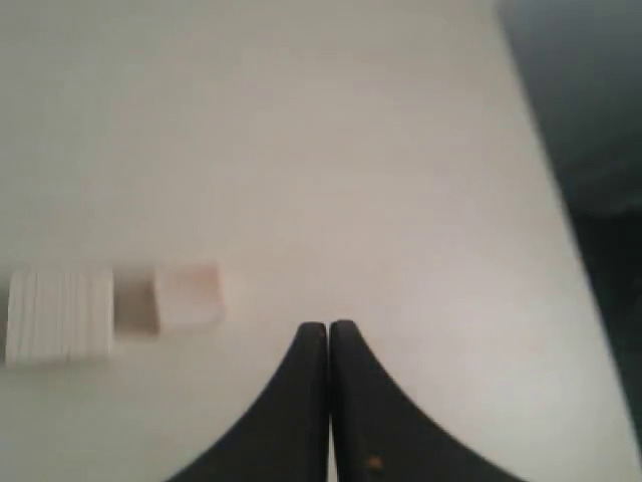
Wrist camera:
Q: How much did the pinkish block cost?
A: Can't tell from the photo.
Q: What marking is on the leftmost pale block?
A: It has lines running along it, like ridges or stripes.
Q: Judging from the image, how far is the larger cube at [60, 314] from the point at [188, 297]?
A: Looks like 6.7 centimeters.
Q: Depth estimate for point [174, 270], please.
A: Maybe 29.4 centimeters.
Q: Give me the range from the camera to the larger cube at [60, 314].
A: The larger cube at [60, 314] sits about 27.2 centimeters away.
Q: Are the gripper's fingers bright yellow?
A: No, they're dark, nearly black.
